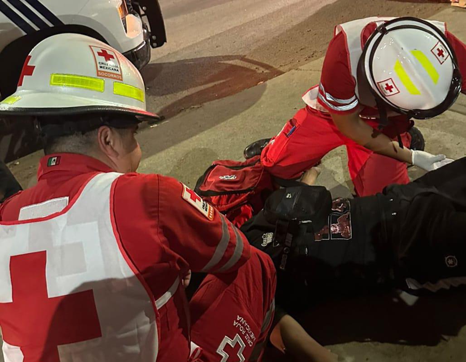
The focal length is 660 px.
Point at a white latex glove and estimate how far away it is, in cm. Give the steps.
Location: (427, 160)
Opposite edges: (411, 158), (449, 162)
Span in pixels = √((449 − 411)² + (162 − 158)²) = 38 px
Actual span ≈ 12.8 cm
Depth = focal length × actual span / span in pixels = 660 × 12.8 / 38 = 222.3 cm
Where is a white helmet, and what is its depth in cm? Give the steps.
Location: (410, 68)
Opposite edges: (374, 32), (449, 106)
Span in pixels = √((449 − 374)² + (106 − 32)²) = 105 px
Actual span ≈ 31.5 cm
Depth = focal length × actual span / span in pixels = 660 × 31.5 / 105 = 198.0 cm
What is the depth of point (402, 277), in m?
1.876
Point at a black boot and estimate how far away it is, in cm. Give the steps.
Location: (255, 148)
Opposite edges: (244, 156), (270, 138)
Span in pixels = √((270 − 244)² + (156 − 138)²) = 32 px
Actual span ≈ 12.7 cm
Depth = focal length × actual span / span in pixels = 660 × 12.7 / 32 = 261.9 cm
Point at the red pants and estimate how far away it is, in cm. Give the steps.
Location: (322, 141)
Opposite edges: (270, 141), (406, 171)
Span in pixels = √((406 − 270)² + (171 − 141)²) = 139 px
Actual span ≈ 49.1 cm
Depth = focal length × actual span / span in pixels = 660 × 49.1 / 139 = 233.1 cm
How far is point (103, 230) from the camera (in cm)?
146.1
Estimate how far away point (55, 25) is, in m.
2.866
